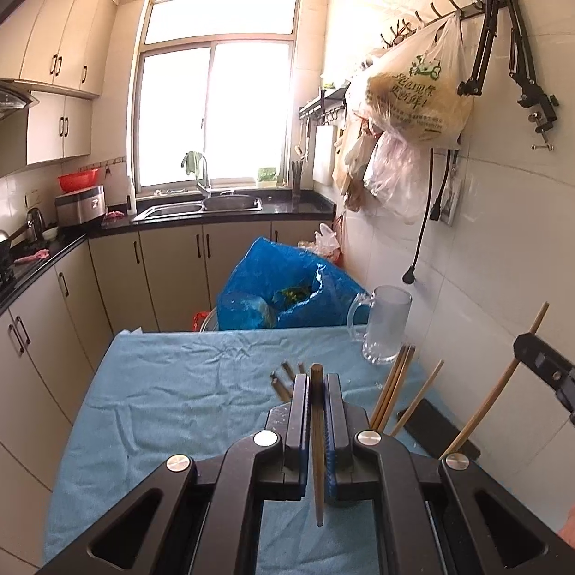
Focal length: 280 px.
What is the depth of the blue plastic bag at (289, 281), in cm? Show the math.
Physical size ≈ 40.1 cm
Opposite edges: (225, 284), (353, 280)
Size in pixels = sqrt((353 - 225)^2 + (284 - 280)^2) = 128 px
Distance = focal length * physical size / size in pixels = 280 * 40.1 / 128 = 87.7 cm
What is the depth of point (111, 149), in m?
1.37
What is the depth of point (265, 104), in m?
1.59
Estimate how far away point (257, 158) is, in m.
1.80
